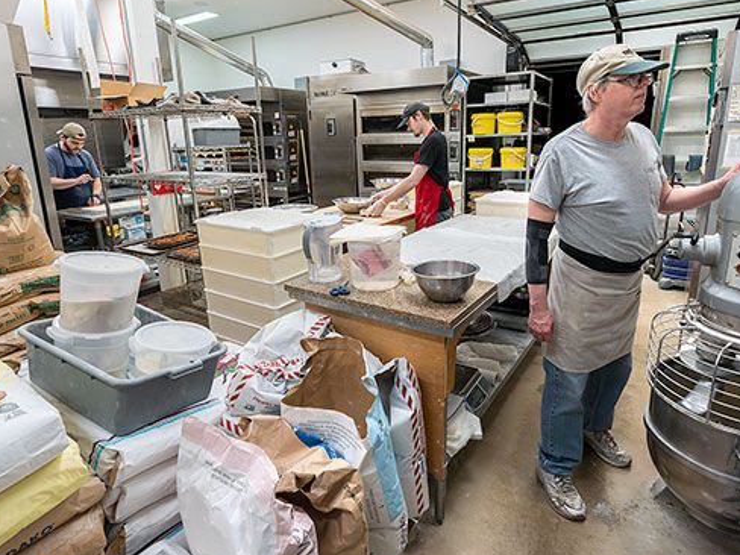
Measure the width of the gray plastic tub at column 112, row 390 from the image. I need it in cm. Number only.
45
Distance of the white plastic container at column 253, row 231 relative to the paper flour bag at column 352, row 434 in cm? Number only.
130
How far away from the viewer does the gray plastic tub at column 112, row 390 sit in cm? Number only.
125
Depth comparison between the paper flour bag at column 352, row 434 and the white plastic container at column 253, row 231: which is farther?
white plastic container
